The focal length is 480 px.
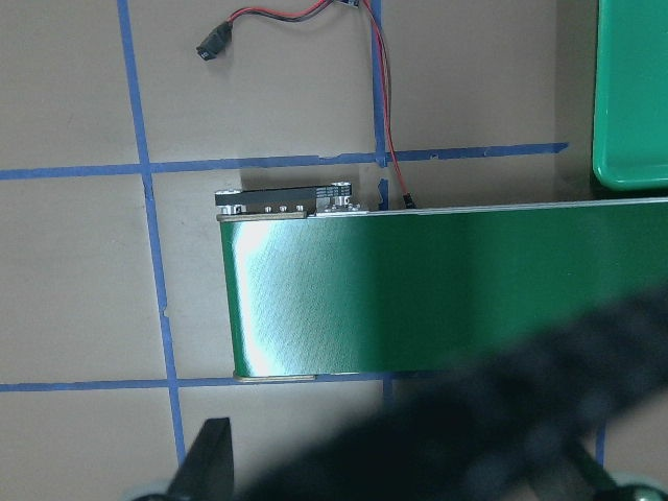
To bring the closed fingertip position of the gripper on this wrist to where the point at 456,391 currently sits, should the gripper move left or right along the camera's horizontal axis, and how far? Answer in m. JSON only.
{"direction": "right", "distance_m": 0.040}

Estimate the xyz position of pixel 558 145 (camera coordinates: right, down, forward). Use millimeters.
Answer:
(220, -106, 480)

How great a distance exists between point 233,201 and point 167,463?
13.24 inches

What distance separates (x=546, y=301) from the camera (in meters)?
0.438

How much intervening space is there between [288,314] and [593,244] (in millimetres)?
279

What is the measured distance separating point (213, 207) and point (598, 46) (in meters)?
0.397

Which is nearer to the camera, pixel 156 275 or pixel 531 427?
pixel 531 427

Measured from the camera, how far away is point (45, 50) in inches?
18.46

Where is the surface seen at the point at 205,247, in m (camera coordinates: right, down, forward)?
(-0.138, -0.005, 0.507)

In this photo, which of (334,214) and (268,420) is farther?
(268,420)

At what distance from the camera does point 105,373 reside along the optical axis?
1.768 ft

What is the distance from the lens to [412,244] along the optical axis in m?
0.431

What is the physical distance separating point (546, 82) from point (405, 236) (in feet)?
0.688

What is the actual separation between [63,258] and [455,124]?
42.9 cm

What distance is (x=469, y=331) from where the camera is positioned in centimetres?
44.6

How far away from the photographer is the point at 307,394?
0.539 metres

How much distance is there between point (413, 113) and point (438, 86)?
0.035m

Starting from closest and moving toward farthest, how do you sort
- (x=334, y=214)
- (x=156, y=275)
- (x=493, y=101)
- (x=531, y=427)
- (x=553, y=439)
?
(x=553, y=439) → (x=531, y=427) → (x=334, y=214) → (x=493, y=101) → (x=156, y=275)

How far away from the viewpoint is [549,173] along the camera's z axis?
48.5 centimetres

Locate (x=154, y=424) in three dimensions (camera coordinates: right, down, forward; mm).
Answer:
(-207, 196, 551)

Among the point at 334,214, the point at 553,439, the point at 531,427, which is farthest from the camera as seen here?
the point at 334,214

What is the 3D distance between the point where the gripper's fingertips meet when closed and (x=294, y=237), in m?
0.286

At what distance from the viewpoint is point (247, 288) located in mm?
444

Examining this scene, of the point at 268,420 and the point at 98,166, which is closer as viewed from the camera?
the point at 98,166

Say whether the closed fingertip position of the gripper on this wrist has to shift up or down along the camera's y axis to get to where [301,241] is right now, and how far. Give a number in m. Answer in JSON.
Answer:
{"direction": "up", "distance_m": 0.067}

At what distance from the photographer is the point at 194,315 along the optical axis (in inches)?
20.58

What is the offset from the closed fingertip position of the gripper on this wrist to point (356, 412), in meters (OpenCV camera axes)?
(0.009, 0.122, 0.382)
